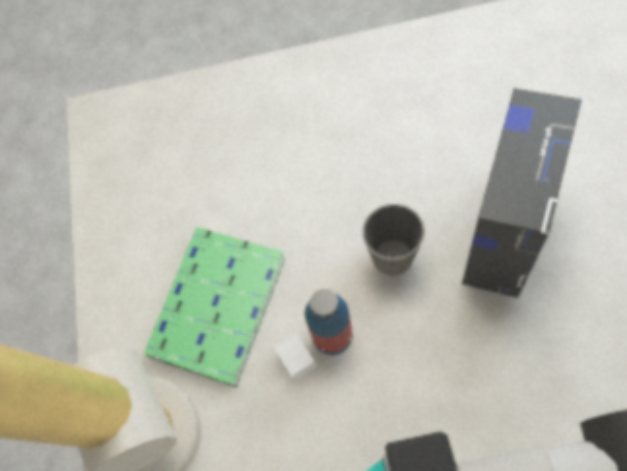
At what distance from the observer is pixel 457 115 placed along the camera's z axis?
41.82 inches

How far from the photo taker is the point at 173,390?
91.0 centimetres

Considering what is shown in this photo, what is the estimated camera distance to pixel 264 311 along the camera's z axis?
97.6 centimetres

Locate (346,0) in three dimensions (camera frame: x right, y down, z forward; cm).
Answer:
(7.8, -59.7, 203.1)

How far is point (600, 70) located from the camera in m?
1.067

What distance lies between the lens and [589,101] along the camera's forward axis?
1051 mm

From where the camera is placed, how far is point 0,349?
581 millimetres

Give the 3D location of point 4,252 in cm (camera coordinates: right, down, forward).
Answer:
(-76.9, 4.1, 184.1)

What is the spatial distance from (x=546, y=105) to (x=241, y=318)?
1.376 ft

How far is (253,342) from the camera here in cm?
96.1

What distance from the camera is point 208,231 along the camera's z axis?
100.4 centimetres

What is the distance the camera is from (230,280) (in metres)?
0.974

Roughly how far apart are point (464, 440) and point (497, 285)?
0.612ft

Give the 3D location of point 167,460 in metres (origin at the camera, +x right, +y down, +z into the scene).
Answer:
(-0.171, 0.266, 0.877)
